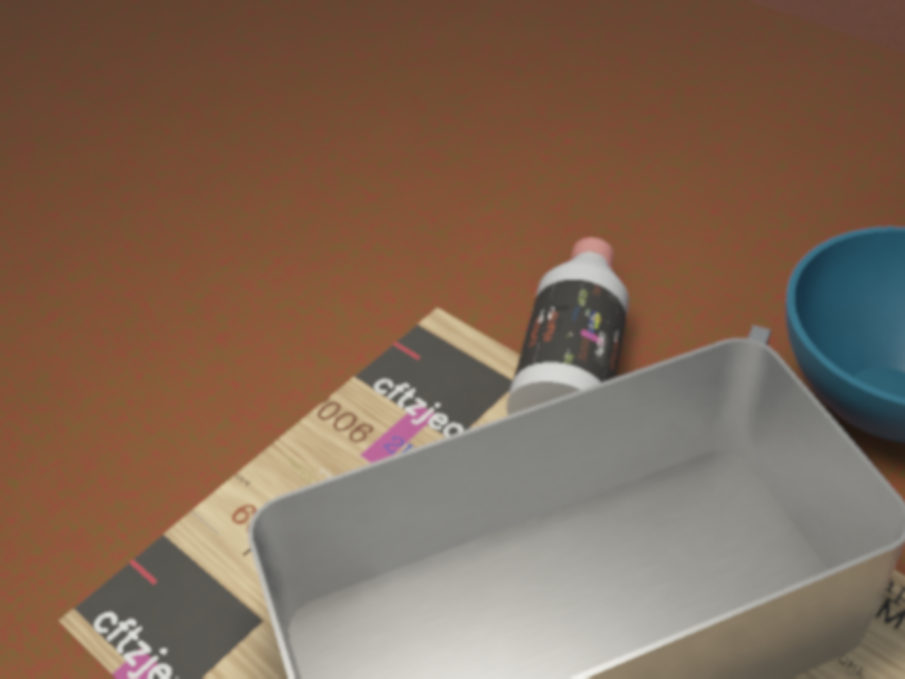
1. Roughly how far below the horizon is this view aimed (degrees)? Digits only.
46
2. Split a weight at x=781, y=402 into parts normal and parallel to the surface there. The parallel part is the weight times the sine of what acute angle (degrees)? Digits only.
90
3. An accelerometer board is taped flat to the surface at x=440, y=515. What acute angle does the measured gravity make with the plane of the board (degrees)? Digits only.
0
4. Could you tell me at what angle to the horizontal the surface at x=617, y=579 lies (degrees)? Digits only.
0
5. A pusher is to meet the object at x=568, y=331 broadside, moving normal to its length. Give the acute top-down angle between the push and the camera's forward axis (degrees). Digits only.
76
